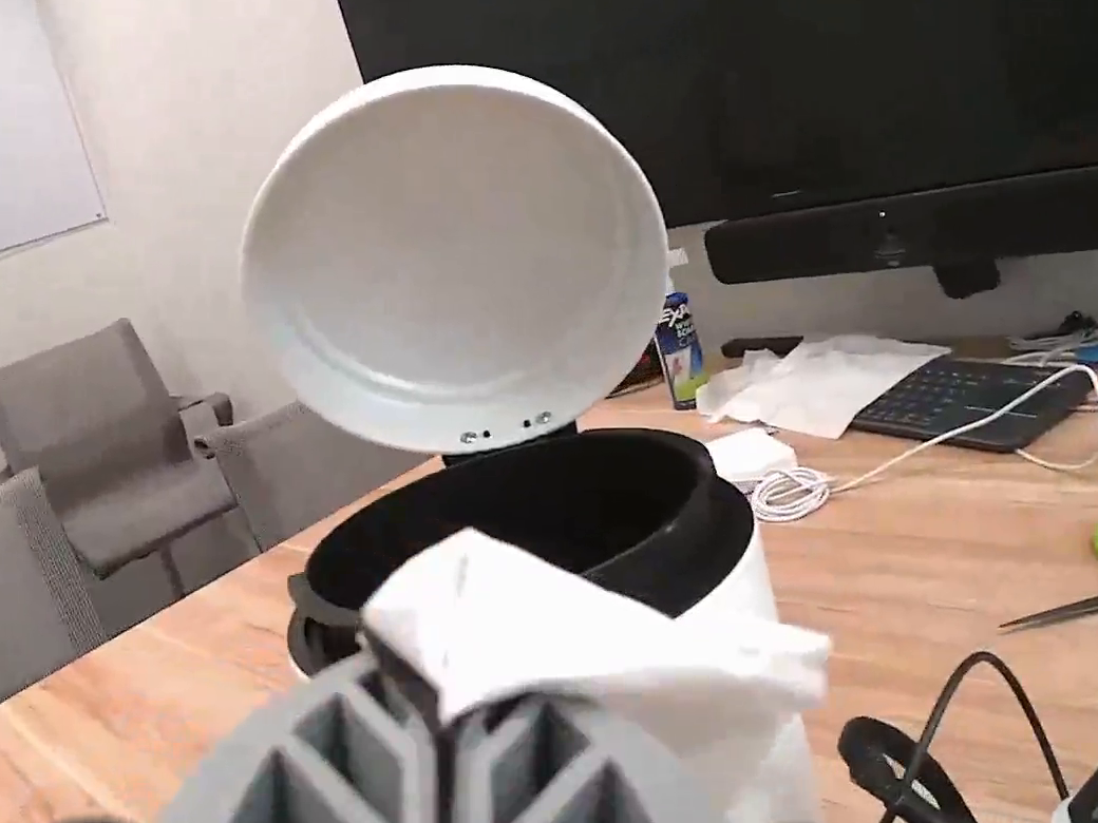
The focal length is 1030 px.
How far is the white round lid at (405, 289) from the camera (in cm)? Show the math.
Real size: about 17.3 cm
Opposite edges: (279, 365), (630, 155)
Size in the image = sqrt((630 - 279)^2 + (365 - 155)^2) = 409 px
Distance from the camera = focal length * real size / size in the image = 1030 * 17.3 / 409 = 43.6 cm
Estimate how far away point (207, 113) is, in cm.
224.8
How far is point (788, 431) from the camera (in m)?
1.056
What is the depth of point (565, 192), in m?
0.416
